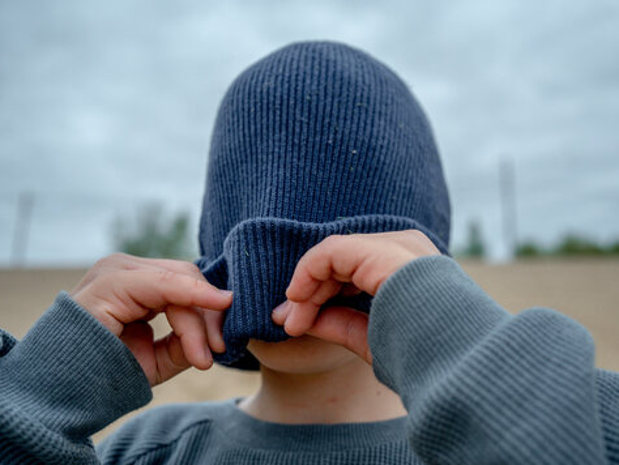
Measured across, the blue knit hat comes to 0.20 meters.
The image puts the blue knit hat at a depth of 0.51 meters.
